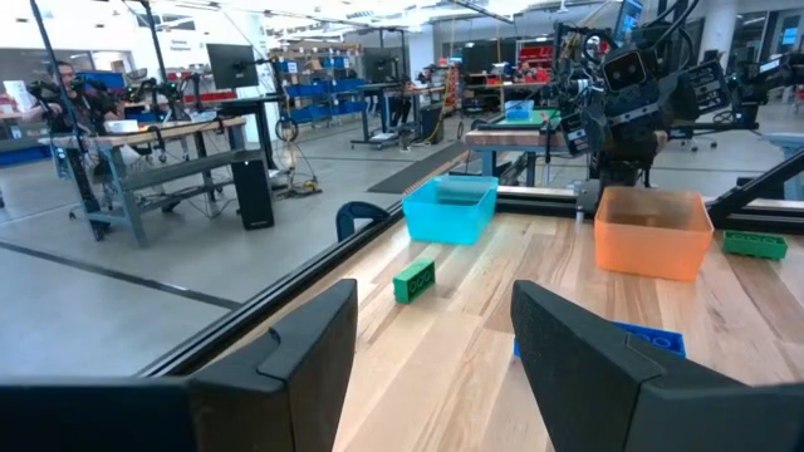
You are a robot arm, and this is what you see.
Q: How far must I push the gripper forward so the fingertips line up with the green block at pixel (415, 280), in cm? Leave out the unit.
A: 35.0
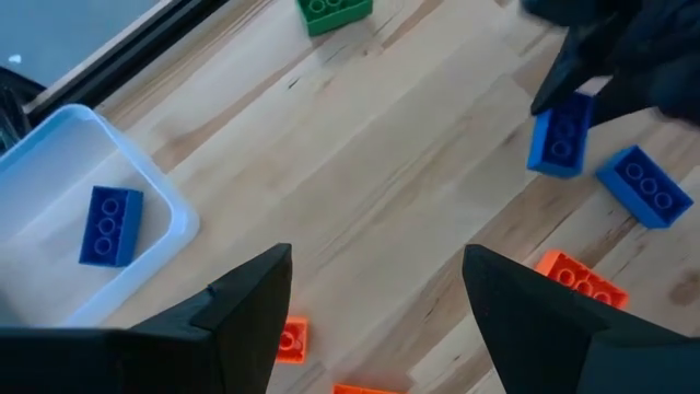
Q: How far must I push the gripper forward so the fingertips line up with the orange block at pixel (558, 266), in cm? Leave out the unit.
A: 15.1
